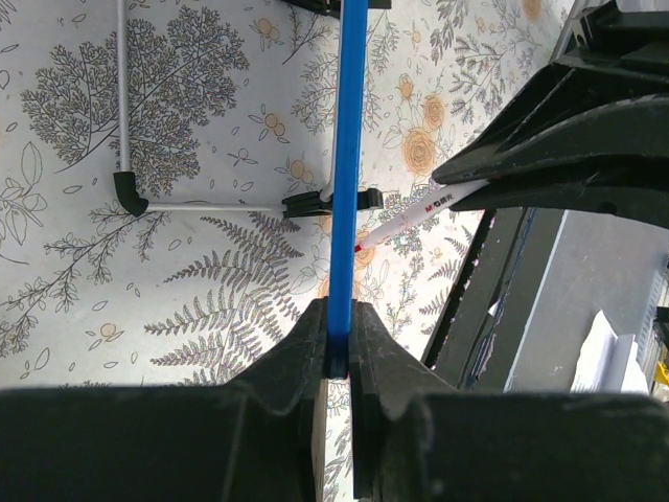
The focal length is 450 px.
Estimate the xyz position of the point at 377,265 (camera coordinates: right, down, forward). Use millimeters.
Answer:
(36, 12, 368)

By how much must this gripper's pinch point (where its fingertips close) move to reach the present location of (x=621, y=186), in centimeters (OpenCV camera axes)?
(10.8, -4.6, 2.1)

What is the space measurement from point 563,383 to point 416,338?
299mm

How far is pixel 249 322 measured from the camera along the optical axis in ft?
0.98

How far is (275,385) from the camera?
0.08m

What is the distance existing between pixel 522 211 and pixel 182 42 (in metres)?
0.39

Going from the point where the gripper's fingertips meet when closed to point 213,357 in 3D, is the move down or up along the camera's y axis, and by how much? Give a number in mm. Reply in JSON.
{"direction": "down", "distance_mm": 47}

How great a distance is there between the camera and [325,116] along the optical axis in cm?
33.0

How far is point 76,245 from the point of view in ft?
0.78

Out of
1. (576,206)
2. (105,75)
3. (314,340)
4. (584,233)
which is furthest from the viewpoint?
(584,233)

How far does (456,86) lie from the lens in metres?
0.42

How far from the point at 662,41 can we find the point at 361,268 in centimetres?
23.9

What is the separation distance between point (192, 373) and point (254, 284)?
6.7 centimetres

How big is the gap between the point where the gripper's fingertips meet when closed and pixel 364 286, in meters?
0.21

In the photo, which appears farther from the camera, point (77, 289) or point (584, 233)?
point (584, 233)

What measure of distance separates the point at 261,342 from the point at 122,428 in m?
0.28

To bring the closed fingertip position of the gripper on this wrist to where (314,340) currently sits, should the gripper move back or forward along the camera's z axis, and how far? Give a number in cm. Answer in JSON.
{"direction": "back", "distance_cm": 4.6}

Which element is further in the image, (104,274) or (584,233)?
(584,233)

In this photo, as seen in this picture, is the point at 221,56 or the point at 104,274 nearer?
the point at 104,274

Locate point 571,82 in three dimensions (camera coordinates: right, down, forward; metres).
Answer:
(0.105, -0.075, 0.195)

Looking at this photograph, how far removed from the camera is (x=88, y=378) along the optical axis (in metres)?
0.24

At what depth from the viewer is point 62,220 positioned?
0.769 feet

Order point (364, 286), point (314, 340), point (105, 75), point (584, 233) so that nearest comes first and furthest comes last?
point (314, 340)
point (105, 75)
point (364, 286)
point (584, 233)

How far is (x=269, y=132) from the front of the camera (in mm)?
303

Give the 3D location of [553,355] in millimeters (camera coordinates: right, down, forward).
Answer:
(275, 130, 549)

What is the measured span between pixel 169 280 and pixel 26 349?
0.08m

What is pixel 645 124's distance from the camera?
5.74 inches
